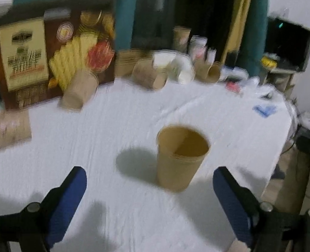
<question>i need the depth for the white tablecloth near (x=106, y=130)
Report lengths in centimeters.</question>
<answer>approx. 36.5 cm</answer>
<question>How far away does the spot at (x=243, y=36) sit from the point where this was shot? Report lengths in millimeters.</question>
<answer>approx. 1019 mm</answer>
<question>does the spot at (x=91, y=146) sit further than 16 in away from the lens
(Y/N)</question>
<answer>N</answer>
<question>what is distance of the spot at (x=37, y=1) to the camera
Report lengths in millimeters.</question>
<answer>approx. 278 mm</answer>
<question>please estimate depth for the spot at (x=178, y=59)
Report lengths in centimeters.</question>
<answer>approx. 60.3 cm</answer>
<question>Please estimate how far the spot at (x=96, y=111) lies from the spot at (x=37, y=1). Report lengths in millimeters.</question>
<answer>approx. 305 mm</answer>
